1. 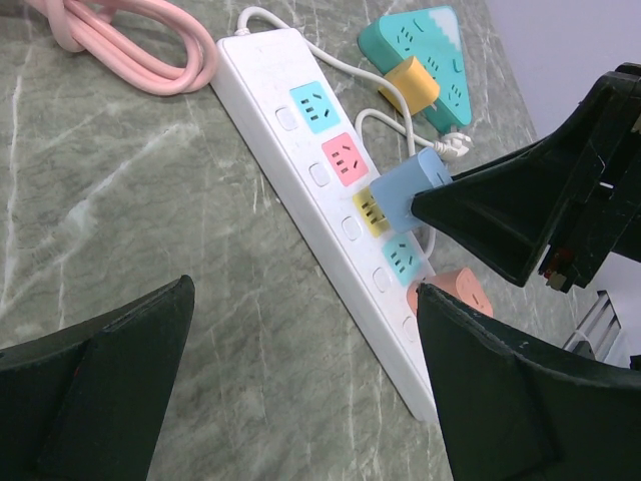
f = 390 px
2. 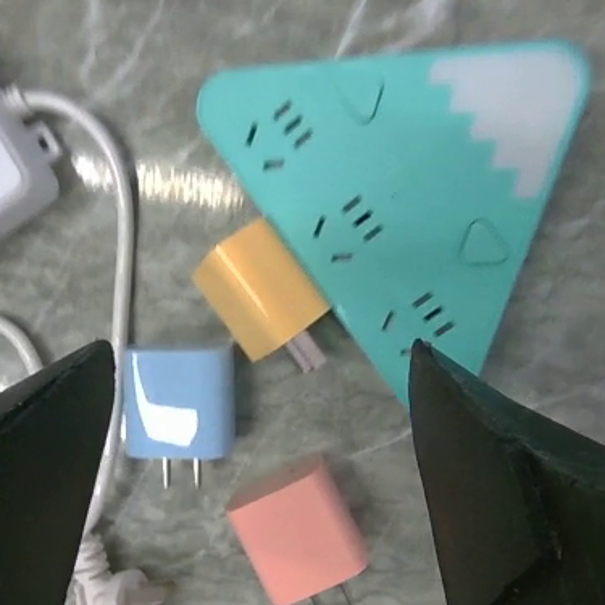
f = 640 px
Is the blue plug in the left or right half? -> left
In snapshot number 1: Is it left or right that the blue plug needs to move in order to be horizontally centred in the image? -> left
